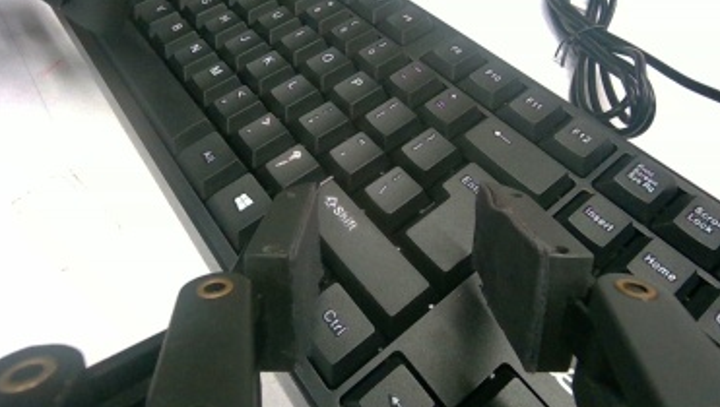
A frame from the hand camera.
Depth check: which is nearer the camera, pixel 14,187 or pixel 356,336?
pixel 356,336
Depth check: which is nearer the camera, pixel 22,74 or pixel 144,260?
pixel 144,260
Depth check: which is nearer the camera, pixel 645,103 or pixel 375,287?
pixel 375,287
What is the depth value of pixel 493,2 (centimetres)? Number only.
21.7
